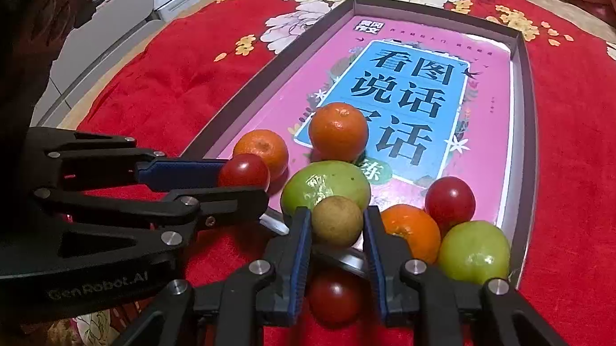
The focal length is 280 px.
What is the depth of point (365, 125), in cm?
18.4
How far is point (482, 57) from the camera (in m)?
0.27
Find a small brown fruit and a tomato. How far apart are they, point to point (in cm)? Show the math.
Small brown fruit: at (337, 219), depth ≈ 11.2 cm
Tomato: at (449, 200), depth ≈ 14.2 cm
Gap across the image ≈ 6.2 cm
Depth gap = 14.2 - 11.2 = 3.0 cm
Total distance = √(gap across the image² + depth gap²) = √(6.2² + 3.0²) = 6.9 cm
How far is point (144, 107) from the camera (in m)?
0.28
